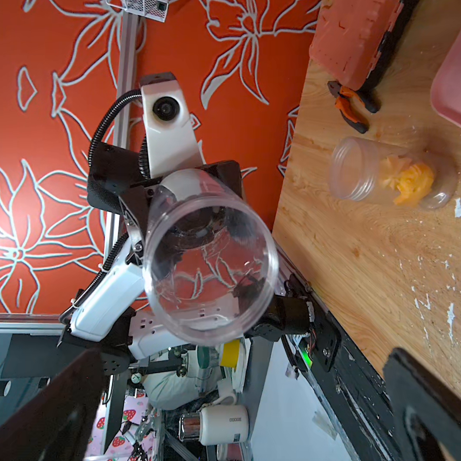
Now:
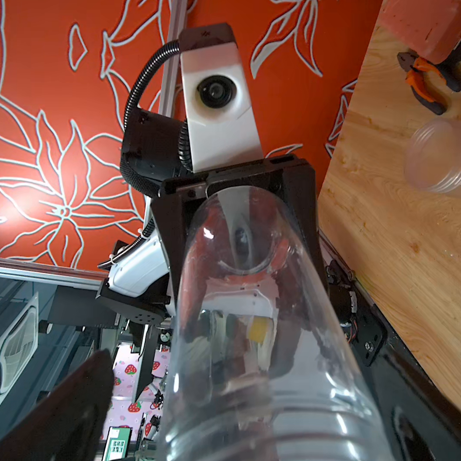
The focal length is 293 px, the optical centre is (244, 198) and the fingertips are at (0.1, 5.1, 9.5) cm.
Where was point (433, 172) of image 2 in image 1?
[349, 183]
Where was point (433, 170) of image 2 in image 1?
[349, 181]
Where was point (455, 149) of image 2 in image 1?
[362, 162]
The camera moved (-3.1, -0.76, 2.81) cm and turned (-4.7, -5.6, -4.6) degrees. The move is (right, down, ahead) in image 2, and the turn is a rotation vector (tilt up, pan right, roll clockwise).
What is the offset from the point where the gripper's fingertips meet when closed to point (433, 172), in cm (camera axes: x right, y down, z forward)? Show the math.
In image 1: (349, 183)
Lens distortion: small
Corrected for the turn = (349, 183) rotated by (4.7, 5.6, 4.6) degrees = (385, 168)
Parallax in x = 385 - 433 = -48 px
Pixels from centre = 385 - 244 = 141 px
Depth = (focal length × move right - pixels from centre × move ahead) / parallax = (293 × (-3.1) - 141 × 2.81) / (-48) = (-908.3 - 396.21) / (-48) = -1304.51 / (-48) = 27.2 cm
Right of the camera ≈ 17.6 cm
Down from the camera ≈ -2.2 cm
From the fingertips = (right, down, depth) - fingertips = (17.6, -2.2, 27.2) - (0.1, 5.1, 9.5) = (17.5, -7.3, 17.7) cm
Would closing now pinch that exact spot? no
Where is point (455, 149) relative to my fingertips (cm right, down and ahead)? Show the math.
In image 1: (362, 162)
Lens distortion: small
Corrected for the turn = (362, 162) rotated by (4.7, 5.6, 4.6) degrees = (402, 146)
Parallax in x = 402 - 455 = -53 px
Pixels from centre = 402 - 244 = 158 px
Depth = (focal length × move right - pixels from centre × move ahead) / parallax = (293 × (-3.1) - 158 × 2.81) / (-53) = (-908.3 - 443.98) / (-53) = -1352.28 / (-53) = 25.5 cm
Right of the camera ≈ 18.4 cm
Down from the camera ≈ -4.0 cm
From the fingertips = (right, down, depth) - fingertips = (18.4, -4.0, 25.5) - (0.1, 5.1, 9.5) = (18.3, -9.1, 16.0) cm
Would closing now pinch that exact spot? no
